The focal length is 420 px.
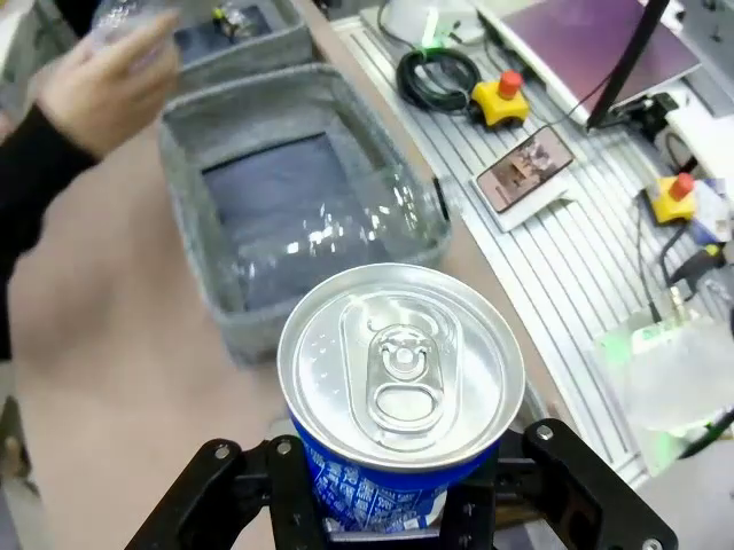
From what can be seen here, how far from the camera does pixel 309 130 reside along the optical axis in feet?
1.613

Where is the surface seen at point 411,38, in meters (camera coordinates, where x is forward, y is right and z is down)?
(0.726, 0.084, -0.483)

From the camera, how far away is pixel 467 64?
712mm

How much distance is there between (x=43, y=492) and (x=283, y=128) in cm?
53.7

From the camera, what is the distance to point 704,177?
0.578m

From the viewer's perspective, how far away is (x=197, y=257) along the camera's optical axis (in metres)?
0.314

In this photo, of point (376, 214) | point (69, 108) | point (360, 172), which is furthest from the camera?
point (360, 172)

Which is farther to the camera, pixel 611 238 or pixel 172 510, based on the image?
pixel 611 238

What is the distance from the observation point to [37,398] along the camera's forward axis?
372 millimetres

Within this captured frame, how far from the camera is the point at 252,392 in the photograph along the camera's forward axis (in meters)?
0.389

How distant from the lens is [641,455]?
480 mm

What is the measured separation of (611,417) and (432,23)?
751mm

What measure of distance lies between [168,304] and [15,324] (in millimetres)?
249

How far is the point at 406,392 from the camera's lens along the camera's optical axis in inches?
3.59

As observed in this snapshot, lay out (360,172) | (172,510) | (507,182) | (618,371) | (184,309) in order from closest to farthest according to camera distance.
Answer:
(172,510) < (184,309) < (360,172) < (618,371) < (507,182)

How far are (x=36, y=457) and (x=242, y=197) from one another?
1.347 ft

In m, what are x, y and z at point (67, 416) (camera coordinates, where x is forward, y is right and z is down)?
(0.367, -0.343, 0.153)

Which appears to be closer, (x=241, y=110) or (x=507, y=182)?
(x=241, y=110)

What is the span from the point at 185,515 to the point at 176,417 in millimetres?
341

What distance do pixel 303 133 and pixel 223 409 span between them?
33.5cm

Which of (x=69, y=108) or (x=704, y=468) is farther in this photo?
(x=704, y=468)

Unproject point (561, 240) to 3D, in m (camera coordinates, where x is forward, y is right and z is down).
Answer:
(0.605, 0.302, -0.066)

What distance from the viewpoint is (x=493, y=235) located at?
61.1 centimetres
